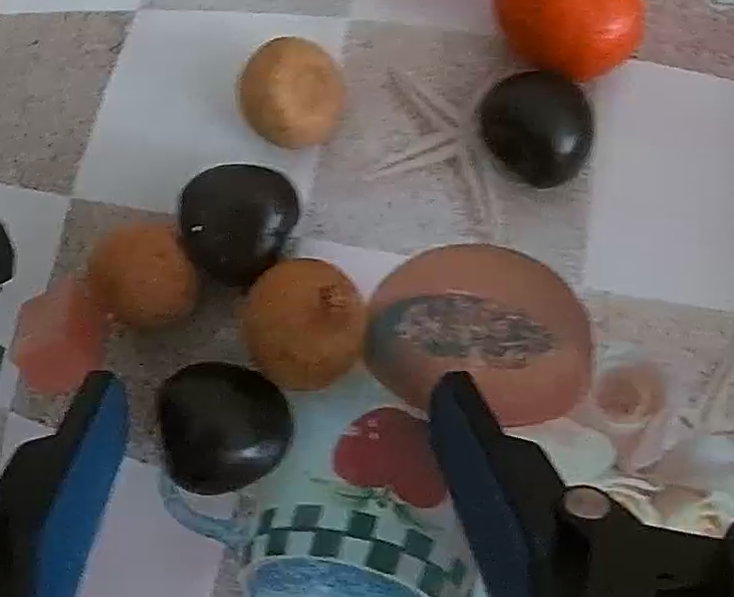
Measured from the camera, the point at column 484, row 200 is 14.0 centimeters away.
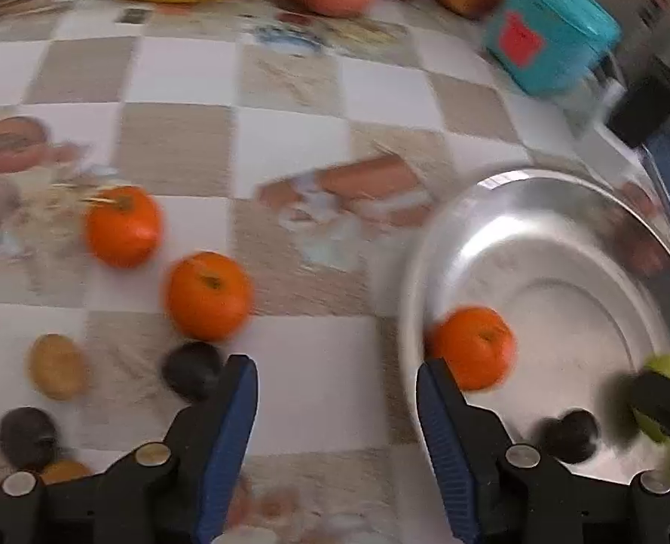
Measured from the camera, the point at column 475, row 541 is 6.5 centimeters away.
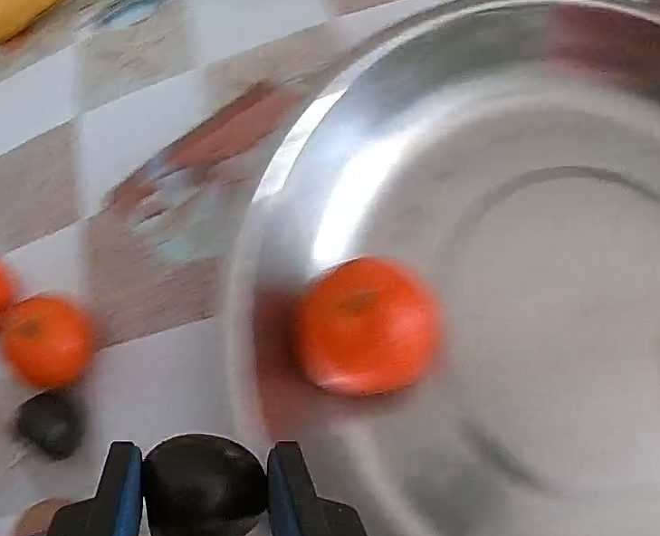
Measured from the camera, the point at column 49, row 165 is 24.0 centimeters away.
